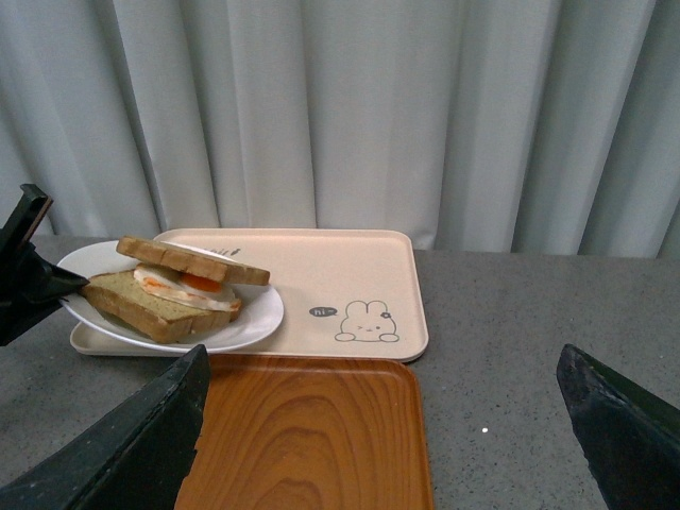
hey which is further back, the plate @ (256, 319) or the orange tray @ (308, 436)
The plate
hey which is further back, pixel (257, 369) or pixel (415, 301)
Pixel (415, 301)
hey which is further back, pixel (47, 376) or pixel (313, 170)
Pixel (313, 170)
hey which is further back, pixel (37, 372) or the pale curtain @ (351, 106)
The pale curtain @ (351, 106)
